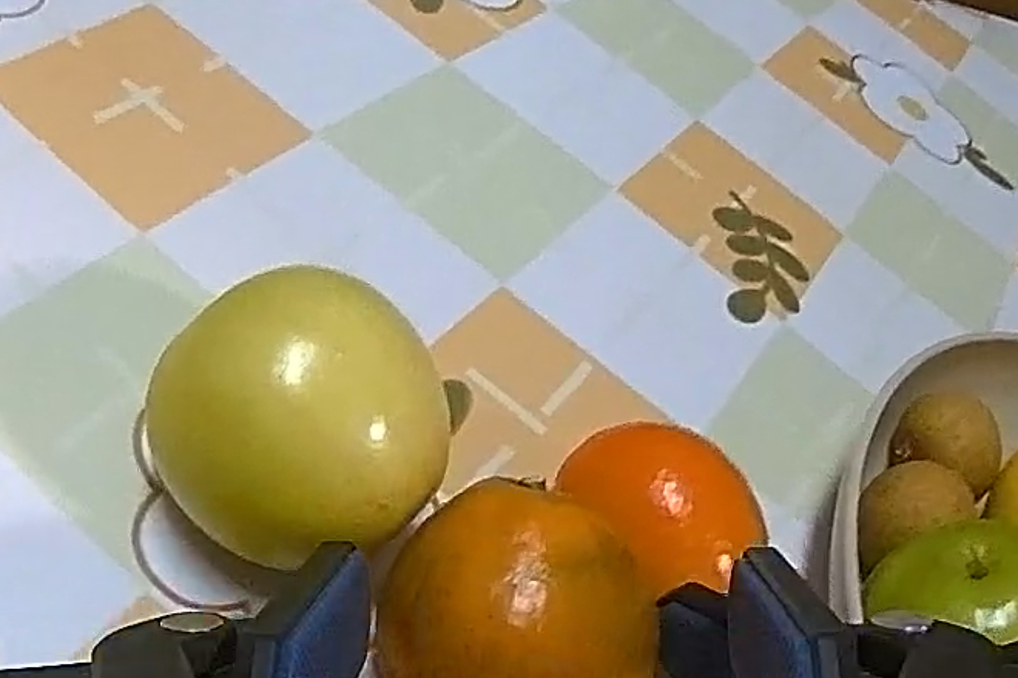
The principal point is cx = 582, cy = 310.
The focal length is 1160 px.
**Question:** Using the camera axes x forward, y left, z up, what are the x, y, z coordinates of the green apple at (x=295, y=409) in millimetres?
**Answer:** [164, 36, -16]

